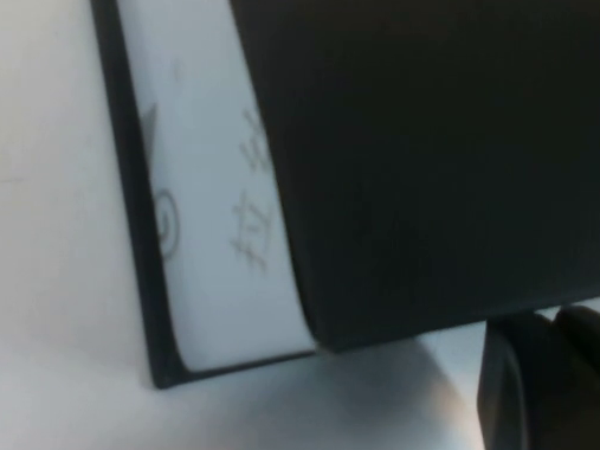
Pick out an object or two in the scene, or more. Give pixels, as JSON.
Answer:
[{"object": "black case", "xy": [431, 130]}]

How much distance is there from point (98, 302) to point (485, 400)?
6.3 cm

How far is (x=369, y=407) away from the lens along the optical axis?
0.127 meters

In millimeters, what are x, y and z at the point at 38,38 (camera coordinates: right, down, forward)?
(-42, -30, 115)

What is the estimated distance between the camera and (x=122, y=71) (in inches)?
4.66

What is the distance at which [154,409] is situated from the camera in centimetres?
10.9

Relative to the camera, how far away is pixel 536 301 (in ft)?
0.303

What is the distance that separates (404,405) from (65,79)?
3.21 inches

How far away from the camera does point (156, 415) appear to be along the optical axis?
109 mm

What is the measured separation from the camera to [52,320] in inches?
4.12

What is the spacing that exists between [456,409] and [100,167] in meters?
0.079

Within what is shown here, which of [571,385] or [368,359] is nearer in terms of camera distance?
[571,385]

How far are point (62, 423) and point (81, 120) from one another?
0.047 metres

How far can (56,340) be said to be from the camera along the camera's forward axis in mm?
104

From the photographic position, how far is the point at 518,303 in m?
0.091

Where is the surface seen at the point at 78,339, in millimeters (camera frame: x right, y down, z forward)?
(-33, 17, 106)
